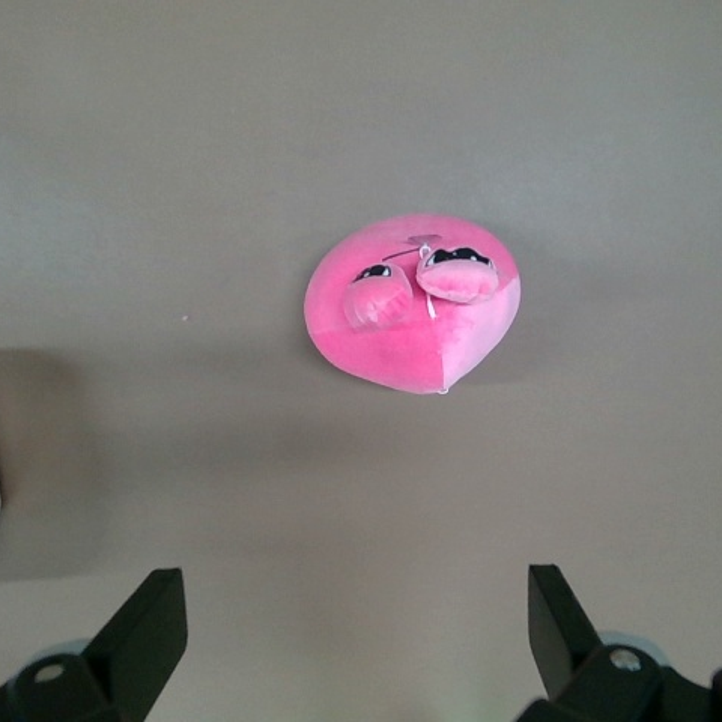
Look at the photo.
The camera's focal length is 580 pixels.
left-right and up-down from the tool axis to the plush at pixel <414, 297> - right 27 mm, up 77 mm
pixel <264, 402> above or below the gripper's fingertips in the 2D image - above
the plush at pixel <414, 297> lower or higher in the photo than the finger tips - higher
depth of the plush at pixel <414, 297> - 426 mm
